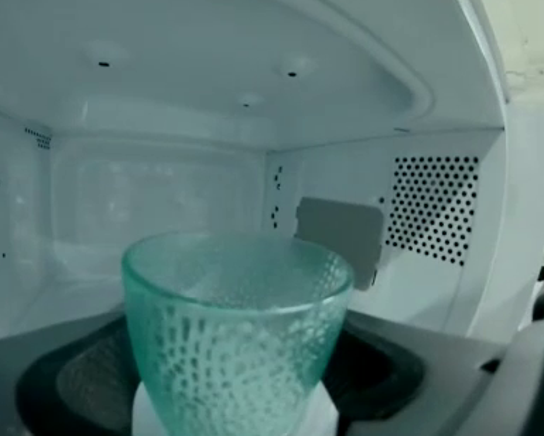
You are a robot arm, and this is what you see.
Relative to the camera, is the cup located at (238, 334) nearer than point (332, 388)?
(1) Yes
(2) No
(1) Yes
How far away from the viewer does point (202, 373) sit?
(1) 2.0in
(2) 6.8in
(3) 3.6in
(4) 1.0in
(1) 2.0in
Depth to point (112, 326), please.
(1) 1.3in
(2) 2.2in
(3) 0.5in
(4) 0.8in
(2) 2.2in
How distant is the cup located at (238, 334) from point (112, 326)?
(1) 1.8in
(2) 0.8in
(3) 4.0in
(1) 1.8in
